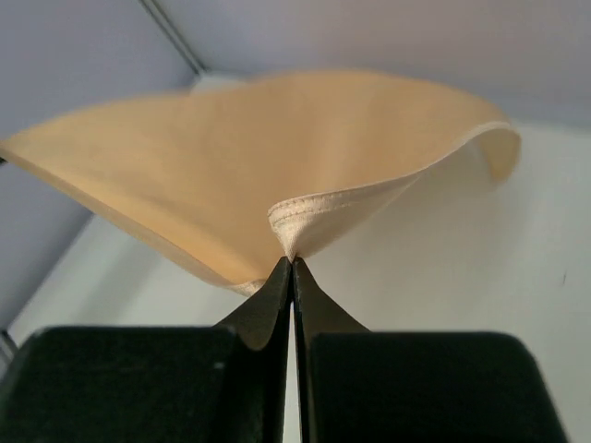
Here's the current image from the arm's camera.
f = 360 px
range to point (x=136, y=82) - 0.796 metres
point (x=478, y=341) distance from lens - 0.033 metres
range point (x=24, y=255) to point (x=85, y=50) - 0.429 metres
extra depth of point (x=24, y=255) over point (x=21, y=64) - 0.103 metres
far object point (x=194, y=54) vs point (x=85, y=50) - point (x=194, y=54)
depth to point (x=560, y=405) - 0.350 metres
